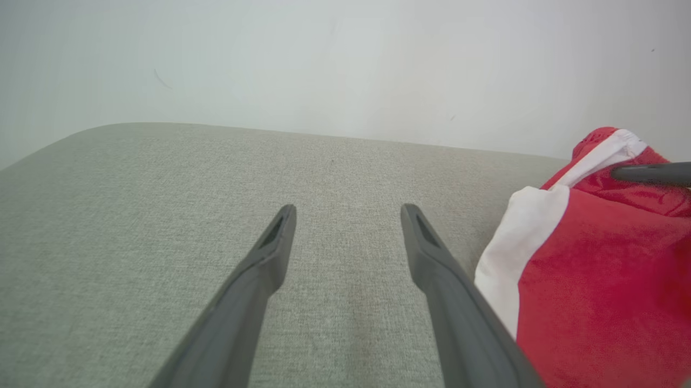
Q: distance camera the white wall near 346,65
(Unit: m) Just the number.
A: 0.461
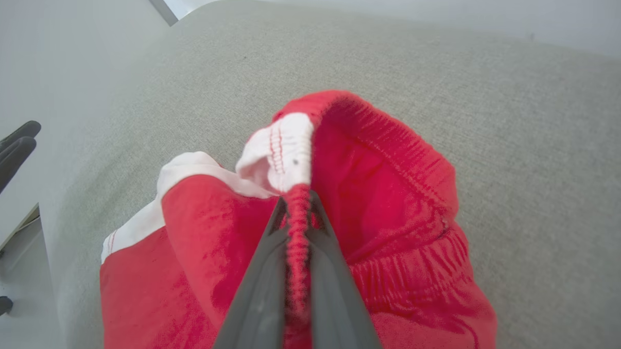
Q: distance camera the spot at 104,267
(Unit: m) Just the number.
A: 0.179
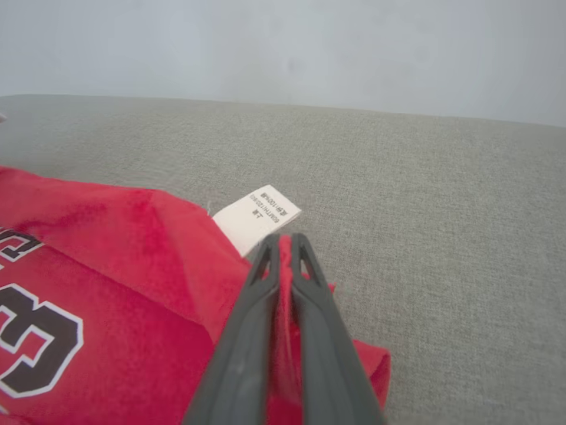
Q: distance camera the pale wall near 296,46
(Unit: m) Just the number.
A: 0.417
